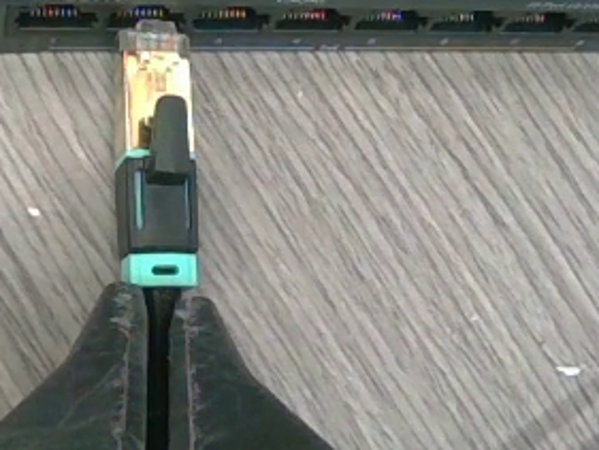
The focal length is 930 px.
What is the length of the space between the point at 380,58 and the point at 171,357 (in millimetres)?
84

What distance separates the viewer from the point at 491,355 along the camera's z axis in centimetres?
17.0

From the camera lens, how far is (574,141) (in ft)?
0.61

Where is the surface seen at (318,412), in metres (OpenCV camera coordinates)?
(0.003, 0.032, 0.158)

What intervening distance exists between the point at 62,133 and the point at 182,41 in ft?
0.09

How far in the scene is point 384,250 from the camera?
0.17 meters

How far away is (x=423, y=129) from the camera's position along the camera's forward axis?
176 mm

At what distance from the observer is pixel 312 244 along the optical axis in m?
0.16

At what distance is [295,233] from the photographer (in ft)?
0.54

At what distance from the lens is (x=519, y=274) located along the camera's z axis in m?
0.18

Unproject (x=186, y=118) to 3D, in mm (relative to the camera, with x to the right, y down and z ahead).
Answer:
(-18, -17, 143)

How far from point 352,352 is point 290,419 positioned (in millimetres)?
69

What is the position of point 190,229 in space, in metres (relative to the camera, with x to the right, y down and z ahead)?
(-0.017, 0.001, 0.139)

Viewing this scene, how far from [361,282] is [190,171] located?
0.135 feet

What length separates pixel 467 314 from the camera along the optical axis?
171mm

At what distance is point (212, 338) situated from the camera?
0.12 metres

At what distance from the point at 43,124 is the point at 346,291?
2.35 inches

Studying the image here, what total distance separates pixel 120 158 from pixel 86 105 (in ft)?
0.06
